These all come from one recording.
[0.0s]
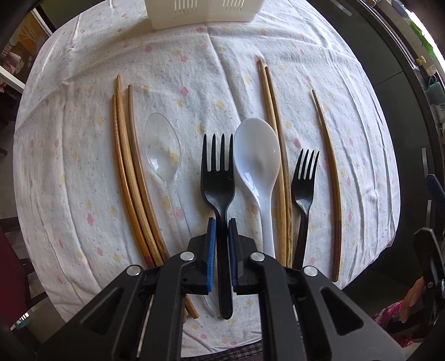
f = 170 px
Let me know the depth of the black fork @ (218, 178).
The camera is 13.0 cm from the black fork @ (218, 178).
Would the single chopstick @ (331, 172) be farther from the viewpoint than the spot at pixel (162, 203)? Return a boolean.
True
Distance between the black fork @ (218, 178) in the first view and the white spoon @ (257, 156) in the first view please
About 3.5 cm.
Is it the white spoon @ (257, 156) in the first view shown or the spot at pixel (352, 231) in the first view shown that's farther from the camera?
The spot at pixel (352, 231) in the first view shown is the more distant one.
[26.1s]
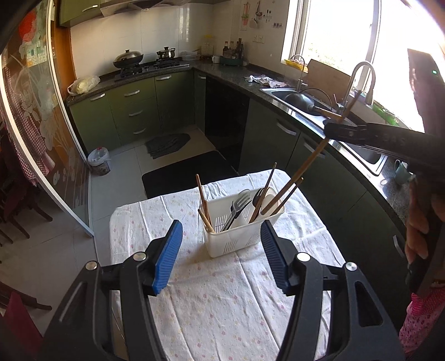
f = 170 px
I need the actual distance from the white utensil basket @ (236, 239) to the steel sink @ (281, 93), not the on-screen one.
They're about 100.8 cm apart.
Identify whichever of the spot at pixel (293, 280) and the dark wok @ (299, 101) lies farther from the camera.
I'd go with the dark wok @ (299, 101).
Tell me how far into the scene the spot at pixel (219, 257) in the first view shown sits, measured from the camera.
Its depth is about 11.8 cm.
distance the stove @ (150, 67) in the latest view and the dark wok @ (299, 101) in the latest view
roughly 149.3 cm
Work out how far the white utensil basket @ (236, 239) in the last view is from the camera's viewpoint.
Its depth is about 30.9 cm.
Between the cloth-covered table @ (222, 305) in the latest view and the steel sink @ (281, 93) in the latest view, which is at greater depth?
The steel sink is farther.
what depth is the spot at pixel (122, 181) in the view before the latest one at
Somewhere near 12.1 cm.
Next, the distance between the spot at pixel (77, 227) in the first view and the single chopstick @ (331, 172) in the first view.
approx 25.8 cm
